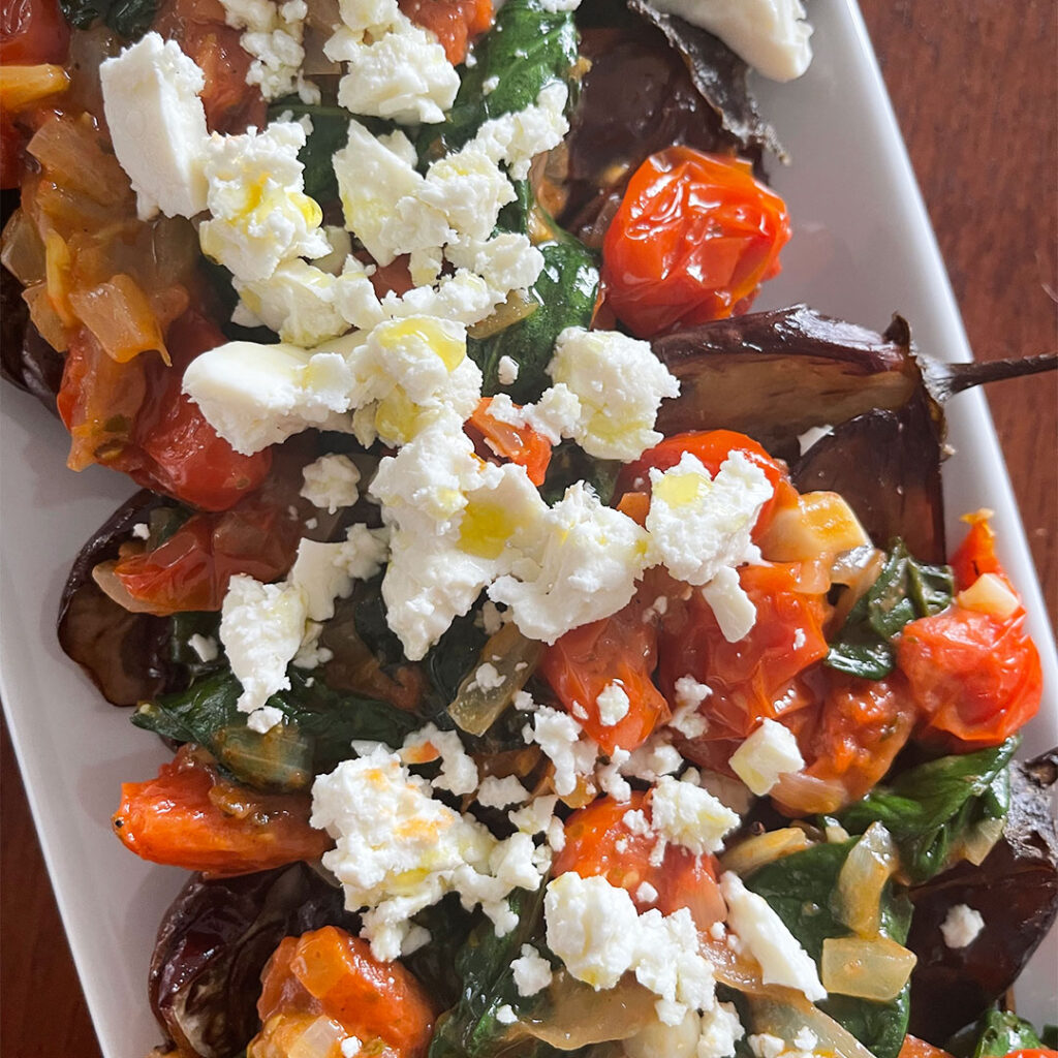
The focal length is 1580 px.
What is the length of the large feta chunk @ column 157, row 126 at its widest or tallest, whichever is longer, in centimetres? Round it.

3 cm

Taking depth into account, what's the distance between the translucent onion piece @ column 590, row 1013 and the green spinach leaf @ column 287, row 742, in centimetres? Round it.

7 cm

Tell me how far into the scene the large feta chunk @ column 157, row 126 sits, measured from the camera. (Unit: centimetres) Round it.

25 cm

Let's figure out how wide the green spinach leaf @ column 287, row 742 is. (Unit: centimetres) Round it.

2 cm

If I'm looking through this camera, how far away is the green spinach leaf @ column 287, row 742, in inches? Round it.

10 in

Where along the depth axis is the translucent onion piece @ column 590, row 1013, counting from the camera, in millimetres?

256 mm

